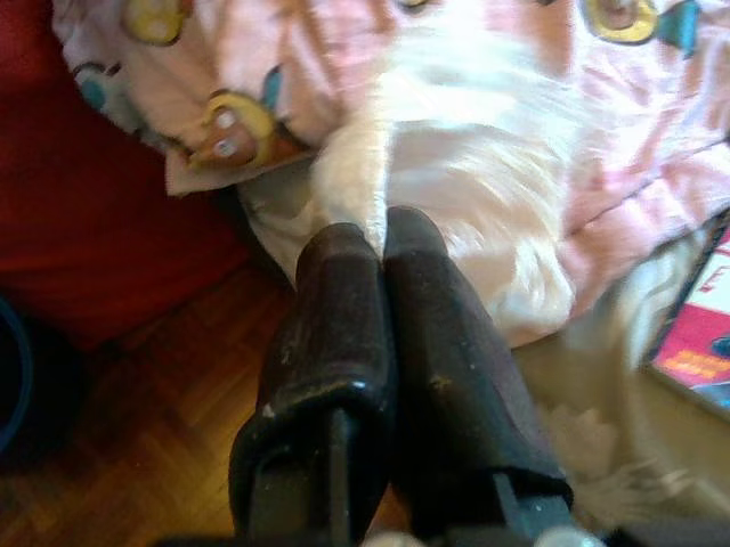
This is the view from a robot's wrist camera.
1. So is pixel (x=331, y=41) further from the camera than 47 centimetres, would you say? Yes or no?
No
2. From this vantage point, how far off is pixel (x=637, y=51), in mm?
333 millimetres
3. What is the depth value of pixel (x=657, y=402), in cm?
27.9 centimetres
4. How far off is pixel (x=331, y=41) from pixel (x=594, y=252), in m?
0.223 metres
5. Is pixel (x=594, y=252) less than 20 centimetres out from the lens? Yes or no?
No
